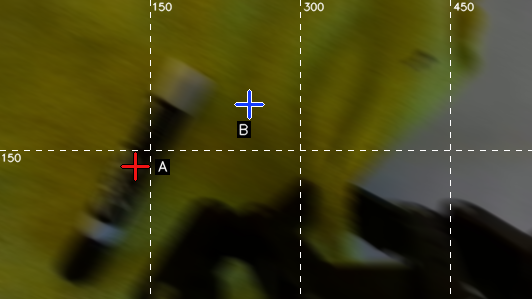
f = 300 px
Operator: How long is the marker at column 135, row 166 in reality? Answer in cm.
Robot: 12.3
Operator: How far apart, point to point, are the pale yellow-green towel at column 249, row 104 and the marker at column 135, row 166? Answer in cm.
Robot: 6.2
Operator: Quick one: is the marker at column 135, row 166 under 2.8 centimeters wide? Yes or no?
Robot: yes
